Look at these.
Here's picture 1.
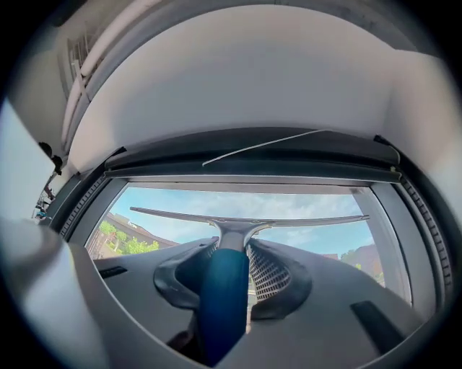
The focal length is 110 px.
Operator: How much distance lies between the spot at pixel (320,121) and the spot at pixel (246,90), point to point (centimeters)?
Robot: 14.6
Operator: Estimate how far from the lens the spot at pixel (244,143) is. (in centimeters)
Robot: 15.0
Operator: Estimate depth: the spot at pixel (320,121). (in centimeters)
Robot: 15.5
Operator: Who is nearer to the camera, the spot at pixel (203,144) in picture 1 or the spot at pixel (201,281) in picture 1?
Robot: spot at pixel (201,281) in picture 1
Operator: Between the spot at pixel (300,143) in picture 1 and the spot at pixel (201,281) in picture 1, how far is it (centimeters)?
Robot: 19.5
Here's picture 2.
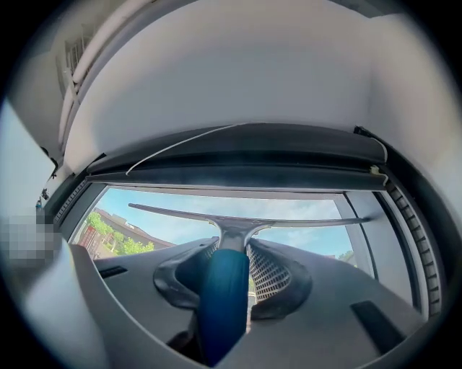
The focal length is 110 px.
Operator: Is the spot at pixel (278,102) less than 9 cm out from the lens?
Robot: No
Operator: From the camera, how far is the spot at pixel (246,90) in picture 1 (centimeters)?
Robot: 15.0
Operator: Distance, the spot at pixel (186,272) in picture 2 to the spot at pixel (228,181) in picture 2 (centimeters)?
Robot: 8.5
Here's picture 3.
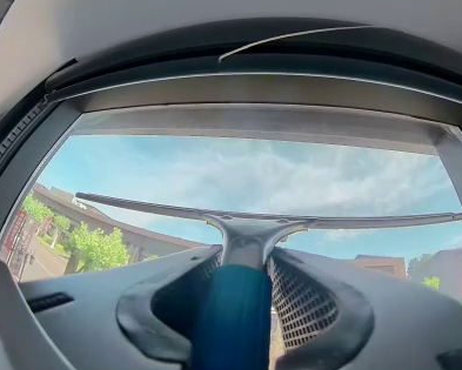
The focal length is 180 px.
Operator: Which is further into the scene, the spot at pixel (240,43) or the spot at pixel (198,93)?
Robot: spot at pixel (198,93)
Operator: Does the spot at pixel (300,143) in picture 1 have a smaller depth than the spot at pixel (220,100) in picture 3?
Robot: Yes
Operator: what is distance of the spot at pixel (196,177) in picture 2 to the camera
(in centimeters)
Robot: 11.5
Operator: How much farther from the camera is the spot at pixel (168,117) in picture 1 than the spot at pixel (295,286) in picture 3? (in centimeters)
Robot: 11.8
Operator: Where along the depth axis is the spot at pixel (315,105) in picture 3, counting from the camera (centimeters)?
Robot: 21.3
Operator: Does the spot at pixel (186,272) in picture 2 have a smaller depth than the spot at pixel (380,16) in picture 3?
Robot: Yes
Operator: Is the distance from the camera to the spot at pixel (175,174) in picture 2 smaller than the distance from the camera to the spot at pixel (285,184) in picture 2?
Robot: No
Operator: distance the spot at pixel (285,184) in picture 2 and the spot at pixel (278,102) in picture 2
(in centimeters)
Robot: 12.1
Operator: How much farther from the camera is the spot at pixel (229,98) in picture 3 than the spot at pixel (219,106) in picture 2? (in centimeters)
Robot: 9.3
